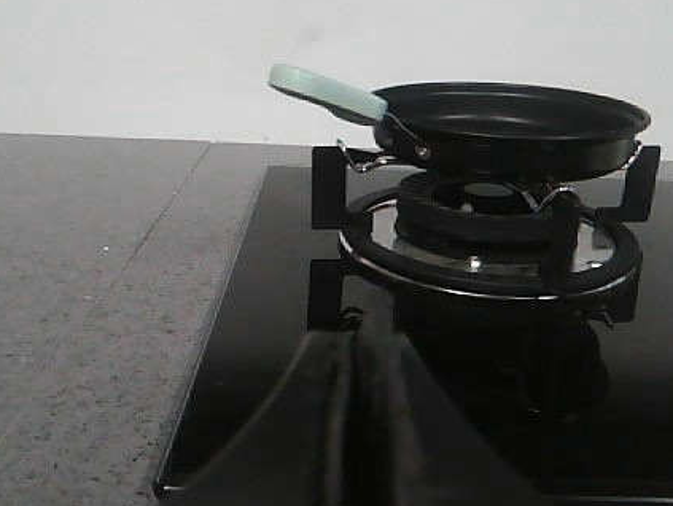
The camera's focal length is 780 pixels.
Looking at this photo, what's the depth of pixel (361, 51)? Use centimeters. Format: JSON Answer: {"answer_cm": 69.5}
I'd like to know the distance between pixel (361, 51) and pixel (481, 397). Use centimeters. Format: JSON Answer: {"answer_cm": 45.0}
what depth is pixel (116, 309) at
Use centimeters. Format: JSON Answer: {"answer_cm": 38.6}
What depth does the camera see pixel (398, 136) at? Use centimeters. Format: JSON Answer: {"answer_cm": 40.3}
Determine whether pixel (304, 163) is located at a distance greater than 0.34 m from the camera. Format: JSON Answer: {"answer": true}
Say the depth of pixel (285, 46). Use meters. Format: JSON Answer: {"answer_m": 0.693}
